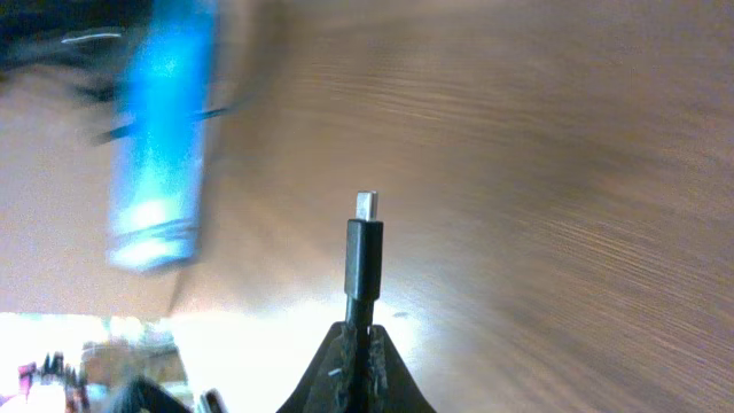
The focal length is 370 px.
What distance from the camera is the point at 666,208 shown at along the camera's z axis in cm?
19.6

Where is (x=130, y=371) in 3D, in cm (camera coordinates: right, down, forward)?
(-143.8, 102.1, 226.9)

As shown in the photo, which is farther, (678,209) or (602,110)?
(602,110)

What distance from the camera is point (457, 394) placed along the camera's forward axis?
270mm

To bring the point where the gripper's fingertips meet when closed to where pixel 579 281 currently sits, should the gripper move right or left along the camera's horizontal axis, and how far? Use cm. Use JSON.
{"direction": "right", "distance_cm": 13.0}

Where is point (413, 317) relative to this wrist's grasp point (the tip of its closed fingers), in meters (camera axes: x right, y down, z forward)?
(0.042, 0.059, 0.219)

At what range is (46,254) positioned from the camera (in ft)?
2.372

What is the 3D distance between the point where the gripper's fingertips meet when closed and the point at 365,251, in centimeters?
2.3

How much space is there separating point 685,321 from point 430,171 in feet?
0.647

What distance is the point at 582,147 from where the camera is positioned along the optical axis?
0.235 metres

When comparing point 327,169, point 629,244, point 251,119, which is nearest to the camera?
point 629,244

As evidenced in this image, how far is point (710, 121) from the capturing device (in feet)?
0.622

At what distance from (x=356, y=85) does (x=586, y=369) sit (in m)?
0.358

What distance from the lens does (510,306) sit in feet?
0.826

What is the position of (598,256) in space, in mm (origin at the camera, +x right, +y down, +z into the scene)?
(138, 30, 217)

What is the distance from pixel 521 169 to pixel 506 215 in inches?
1.35

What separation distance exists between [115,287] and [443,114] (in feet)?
2.683

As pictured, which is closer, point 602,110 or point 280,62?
point 602,110

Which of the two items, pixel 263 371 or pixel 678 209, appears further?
pixel 263 371

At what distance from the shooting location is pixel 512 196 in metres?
0.266

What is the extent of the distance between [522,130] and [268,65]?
52.8 cm

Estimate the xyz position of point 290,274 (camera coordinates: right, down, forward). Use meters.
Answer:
(-0.093, 0.089, 0.477)

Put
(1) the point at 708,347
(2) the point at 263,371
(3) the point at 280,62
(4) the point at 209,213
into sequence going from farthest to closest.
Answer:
(4) the point at 209,213 → (3) the point at 280,62 → (2) the point at 263,371 → (1) the point at 708,347

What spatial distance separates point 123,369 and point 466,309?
2.680 metres

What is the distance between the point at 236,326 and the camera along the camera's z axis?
22.53 inches

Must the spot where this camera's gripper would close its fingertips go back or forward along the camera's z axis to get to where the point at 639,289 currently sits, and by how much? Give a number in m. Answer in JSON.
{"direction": "forward", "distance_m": 0.104}

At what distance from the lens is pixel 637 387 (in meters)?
0.192
